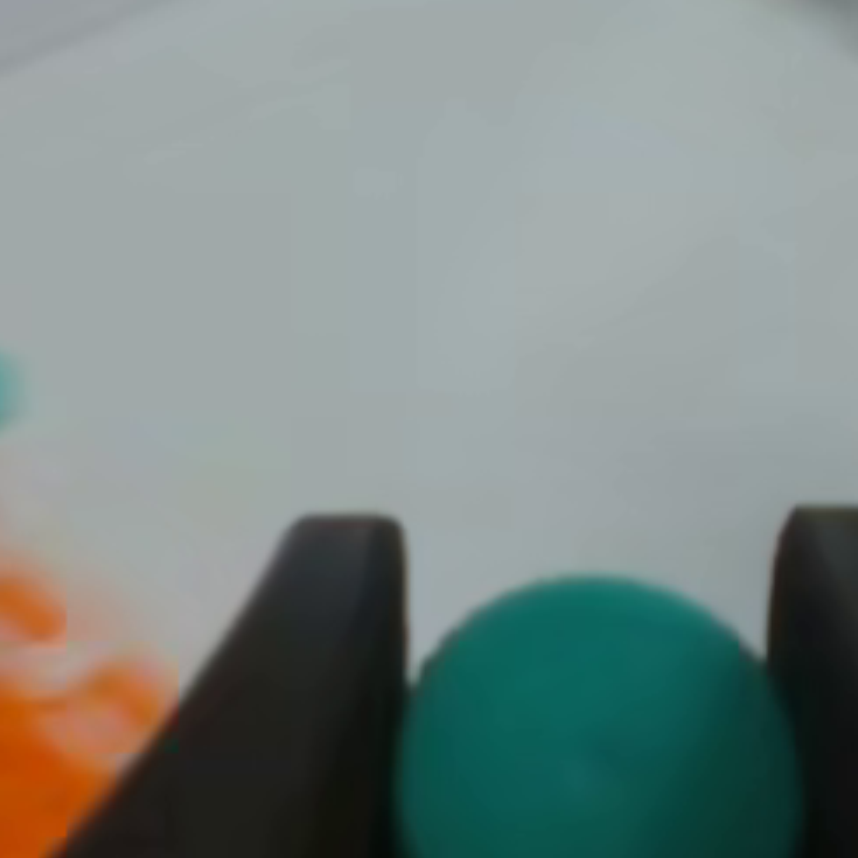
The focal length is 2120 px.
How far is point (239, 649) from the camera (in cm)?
9.2
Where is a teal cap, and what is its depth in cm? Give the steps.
Location: (597, 751)
Opposite edges: (397, 777), (796, 777)
Size in pixels = 796 - 397 = 399 px
Actual size ≈ 1.8 cm
Depth = focal length · actual size / size in pixels = 2120 · 1.8 / 399 = 9.6 cm
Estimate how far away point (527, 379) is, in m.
0.584
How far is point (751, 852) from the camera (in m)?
0.095
